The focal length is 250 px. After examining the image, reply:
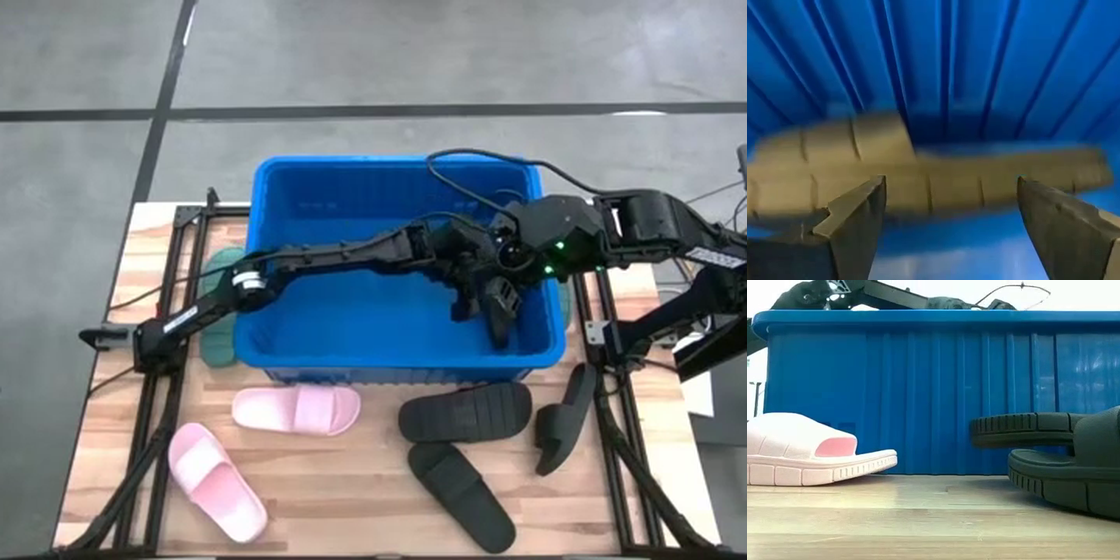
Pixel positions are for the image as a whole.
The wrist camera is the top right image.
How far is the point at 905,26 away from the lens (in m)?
0.13

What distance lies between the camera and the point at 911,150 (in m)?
0.13

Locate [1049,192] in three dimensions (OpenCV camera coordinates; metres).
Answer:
(0.040, 0.018, 0.087)

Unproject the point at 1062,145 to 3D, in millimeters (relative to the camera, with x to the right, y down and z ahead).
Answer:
(118, 5, 231)

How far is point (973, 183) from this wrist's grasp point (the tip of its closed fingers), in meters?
0.02

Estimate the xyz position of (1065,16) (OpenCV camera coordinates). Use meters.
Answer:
(0.065, -0.060, 0.124)

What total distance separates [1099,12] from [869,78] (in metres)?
0.13

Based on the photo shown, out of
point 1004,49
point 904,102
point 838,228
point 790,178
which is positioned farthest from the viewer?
point 904,102

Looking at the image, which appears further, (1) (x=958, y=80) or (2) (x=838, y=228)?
(1) (x=958, y=80)

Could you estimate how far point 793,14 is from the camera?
0.395ft

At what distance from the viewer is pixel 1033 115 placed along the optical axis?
0.650 ft

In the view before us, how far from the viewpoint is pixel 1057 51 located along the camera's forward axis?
143mm

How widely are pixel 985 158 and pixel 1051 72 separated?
7.5 centimetres

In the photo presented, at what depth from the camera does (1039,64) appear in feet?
0.50

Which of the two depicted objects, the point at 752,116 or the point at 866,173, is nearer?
the point at 866,173

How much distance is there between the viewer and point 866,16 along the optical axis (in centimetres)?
12.3

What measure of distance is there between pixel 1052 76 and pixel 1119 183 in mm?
122

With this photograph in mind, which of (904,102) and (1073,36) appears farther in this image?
(904,102)

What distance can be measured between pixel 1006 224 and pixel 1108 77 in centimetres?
12.7

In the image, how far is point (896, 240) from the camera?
197 millimetres

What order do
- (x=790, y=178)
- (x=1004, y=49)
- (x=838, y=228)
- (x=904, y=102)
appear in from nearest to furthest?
1. (x=838, y=228)
2. (x=790, y=178)
3. (x=1004, y=49)
4. (x=904, y=102)

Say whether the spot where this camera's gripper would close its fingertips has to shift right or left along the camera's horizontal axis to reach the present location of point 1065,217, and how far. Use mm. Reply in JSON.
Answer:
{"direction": "right", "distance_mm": 31}

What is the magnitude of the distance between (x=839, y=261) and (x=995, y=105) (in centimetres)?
15.3

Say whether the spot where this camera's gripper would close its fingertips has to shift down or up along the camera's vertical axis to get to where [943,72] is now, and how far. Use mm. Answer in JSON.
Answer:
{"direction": "up", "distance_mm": 62}

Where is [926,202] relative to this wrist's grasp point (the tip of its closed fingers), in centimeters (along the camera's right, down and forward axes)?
(-1.2, 1.0, 0.9)

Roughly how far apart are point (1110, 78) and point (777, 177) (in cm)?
20.0

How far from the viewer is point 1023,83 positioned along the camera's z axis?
0.544ft
